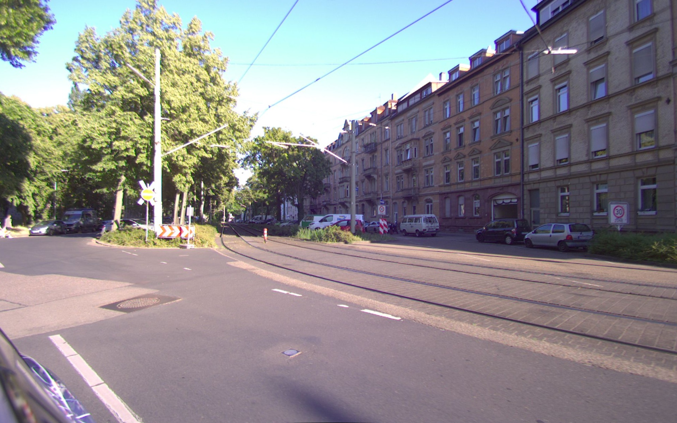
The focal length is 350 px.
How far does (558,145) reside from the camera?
25.2 meters

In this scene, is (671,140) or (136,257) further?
(671,140)

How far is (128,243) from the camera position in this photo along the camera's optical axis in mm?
19005

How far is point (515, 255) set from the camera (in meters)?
17.1

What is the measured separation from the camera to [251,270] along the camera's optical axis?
414 inches

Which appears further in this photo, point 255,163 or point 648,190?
point 255,163

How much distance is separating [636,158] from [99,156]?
1217 inches

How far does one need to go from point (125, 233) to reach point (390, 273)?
741 inches

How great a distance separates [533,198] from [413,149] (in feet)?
59.5

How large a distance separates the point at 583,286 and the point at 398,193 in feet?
133

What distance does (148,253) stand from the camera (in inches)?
619

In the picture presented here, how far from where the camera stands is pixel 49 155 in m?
40.4

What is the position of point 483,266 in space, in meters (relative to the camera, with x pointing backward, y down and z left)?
(-11.71, 1.81, -5.01)

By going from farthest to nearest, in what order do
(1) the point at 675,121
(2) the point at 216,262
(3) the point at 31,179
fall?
(3) the point at 31,179 → (1) the point at 675,121 → (2) the point at 216,262

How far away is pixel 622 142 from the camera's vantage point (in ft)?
67.7

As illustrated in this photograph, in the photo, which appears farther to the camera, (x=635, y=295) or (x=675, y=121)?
(x=675, y=121)

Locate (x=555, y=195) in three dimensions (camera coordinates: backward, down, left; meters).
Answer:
(-25.39, -1.06, -16.03)

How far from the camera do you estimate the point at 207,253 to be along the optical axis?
1562cm

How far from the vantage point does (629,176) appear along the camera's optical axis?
20.2 m

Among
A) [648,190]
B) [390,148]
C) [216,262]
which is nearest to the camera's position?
[216,262]

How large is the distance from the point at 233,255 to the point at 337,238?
7.01 m

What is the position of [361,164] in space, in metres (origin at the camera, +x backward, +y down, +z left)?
(-61.91, -7.85, -4.94)

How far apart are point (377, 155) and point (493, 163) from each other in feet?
81.0
